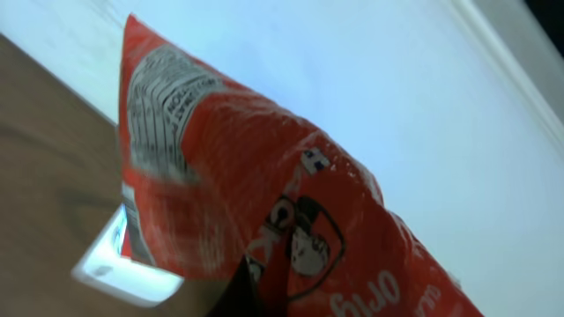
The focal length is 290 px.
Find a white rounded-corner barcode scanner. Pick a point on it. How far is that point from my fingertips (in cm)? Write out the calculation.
Where the fingertips would meet: at (278, 262), depth ≈ 9.5 cm
White rounded-corner barcode scanner: at (142, 284), depth ≈ 26.4 cm
Ahead = object depth − fingertip depth = 26.4 − 9.5 = 16.9 cm
Right of the fingertips ≈ -12.7 cm
Down from the fingertips ≈ 8.4 cm
Straight-line distance = √(ahead² + right² + down²) = √(16.9² + (-12.7)² + 8.4²) = 22.7 cm
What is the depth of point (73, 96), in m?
0.351
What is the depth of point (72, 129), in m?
0.335
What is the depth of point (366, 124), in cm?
25.3
